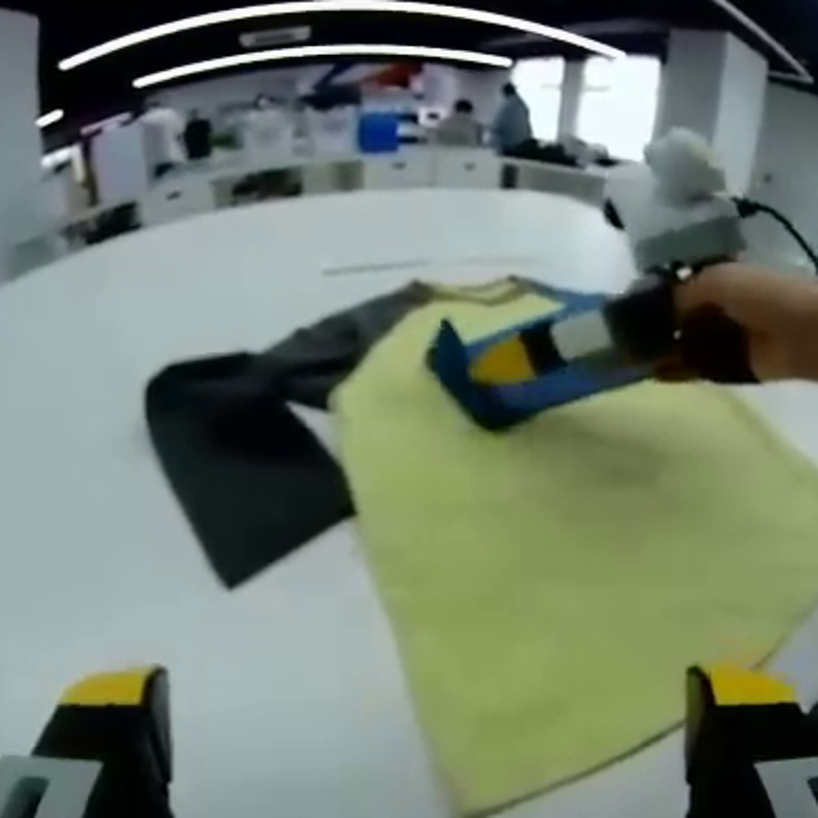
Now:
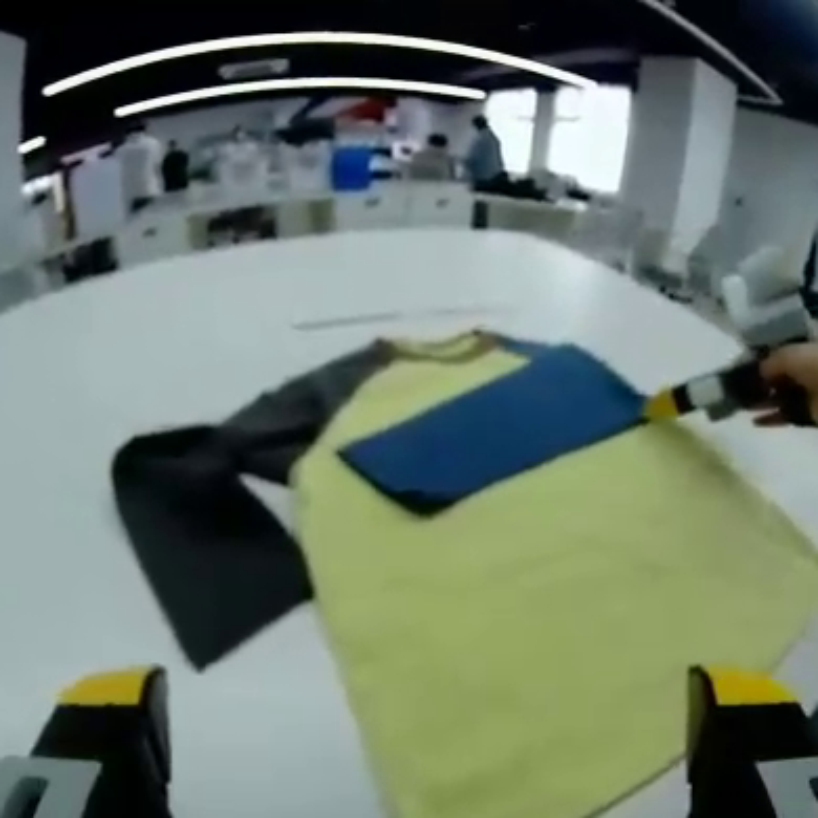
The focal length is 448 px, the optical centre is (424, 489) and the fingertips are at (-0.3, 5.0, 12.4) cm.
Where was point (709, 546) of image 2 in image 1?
[740, 488]
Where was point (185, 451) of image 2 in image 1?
[224, 376]
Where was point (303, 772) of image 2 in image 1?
[338, 696]
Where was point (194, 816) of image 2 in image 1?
[220, 748]
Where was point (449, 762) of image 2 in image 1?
[489, 687]
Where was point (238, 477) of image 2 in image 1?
[278, 400]
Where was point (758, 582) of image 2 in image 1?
[787, 528]
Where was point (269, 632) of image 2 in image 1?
[306, 550]
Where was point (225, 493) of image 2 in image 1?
[266, 414]
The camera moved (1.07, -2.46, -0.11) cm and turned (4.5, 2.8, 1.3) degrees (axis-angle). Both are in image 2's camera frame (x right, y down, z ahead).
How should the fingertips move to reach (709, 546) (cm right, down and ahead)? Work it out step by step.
Same point in image 1: (740, 488)
Lens distortion: too large to triangulate
Estimated depth ≈ 26.8 cm
Right of the camera ≈ 20.2 cm
Down from the camera ≈ 4.0 cm
From the fingertips = (right, down, depth) - fingertips = (20.2, 4.0, 26.8) - (-0.3, 5.0, 12.4) = (20.5, -1.0, 14.4) cm
Would closing now pinch that exact spot? no
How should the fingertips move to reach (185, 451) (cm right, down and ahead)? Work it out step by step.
Same point in image 1: (224, 376)
Lens distortion: too large to triangulate
Estimated depth ≈ 27.5 cm
Right of the camera ≈ -16.4 cm
Down from the camera ≈ -2.6 cm
From the fingertips = (right, down, depth) - fingertips = (-16.4, -2.6, 27.5) - (-0.3, 5.0, 12.4) = (-16.1, -7.6, 15.1) cm
Would closing now pinch that exact spot? no
